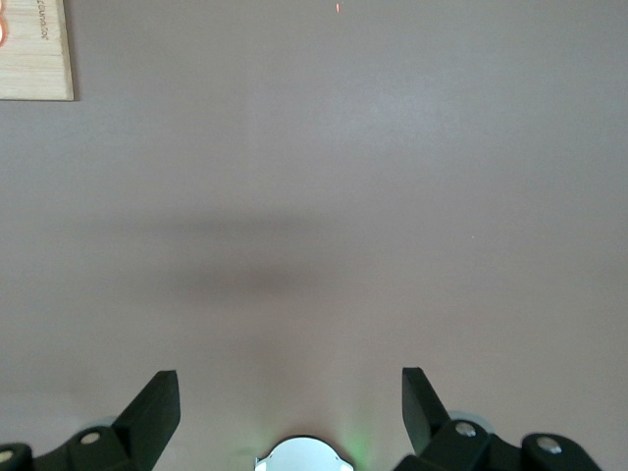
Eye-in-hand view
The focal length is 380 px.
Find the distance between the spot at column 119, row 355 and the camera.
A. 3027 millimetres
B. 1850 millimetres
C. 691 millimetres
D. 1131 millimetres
C
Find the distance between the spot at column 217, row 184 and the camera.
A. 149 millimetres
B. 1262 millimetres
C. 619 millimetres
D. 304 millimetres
C
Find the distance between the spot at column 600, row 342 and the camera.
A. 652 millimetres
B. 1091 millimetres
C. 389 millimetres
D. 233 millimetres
A
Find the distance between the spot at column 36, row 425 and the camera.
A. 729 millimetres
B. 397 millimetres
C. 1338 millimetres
A
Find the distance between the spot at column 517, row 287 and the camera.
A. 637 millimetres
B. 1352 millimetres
A
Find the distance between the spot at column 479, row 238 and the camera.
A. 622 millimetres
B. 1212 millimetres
A
